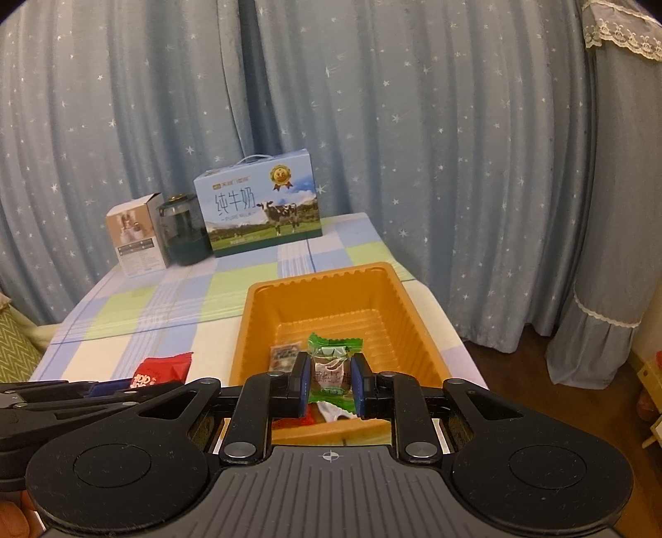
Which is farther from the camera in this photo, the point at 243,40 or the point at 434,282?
the point at 434,282

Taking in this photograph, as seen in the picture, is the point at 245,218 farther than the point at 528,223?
No

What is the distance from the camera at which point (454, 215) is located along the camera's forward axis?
105.3 centimetres

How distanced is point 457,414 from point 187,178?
1030mm

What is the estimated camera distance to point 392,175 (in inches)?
35.29

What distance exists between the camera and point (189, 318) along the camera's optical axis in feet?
1.726

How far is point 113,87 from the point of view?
0.631 metres

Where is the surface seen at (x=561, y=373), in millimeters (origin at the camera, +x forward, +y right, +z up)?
(1053, 1026, -382)

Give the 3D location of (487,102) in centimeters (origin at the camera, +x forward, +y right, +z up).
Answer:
(80.2, 52.5, 61.6)

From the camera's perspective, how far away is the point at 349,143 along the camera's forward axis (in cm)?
82.5

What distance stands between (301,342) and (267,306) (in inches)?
3.09

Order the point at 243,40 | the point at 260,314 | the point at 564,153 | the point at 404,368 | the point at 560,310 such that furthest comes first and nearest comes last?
1. the point at 560,310
2. the point at 564,153
3. the point at 243,40
4. the point at 260,314
5. the point at 404,368

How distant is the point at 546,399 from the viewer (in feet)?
3.323

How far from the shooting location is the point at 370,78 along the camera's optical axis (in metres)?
0.743

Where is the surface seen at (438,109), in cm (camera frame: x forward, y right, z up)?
(82.2, 34.2, 56.0)

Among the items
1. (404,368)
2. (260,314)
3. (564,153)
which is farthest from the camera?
(564,153)

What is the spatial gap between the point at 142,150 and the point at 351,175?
2.143 feet

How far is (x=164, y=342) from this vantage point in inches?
18.63

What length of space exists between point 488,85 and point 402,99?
1.105ft

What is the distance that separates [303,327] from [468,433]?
408mm

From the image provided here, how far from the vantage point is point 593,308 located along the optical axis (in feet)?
2.868

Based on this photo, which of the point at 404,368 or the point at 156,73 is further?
the point at 156,73

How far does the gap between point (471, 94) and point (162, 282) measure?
1065mm
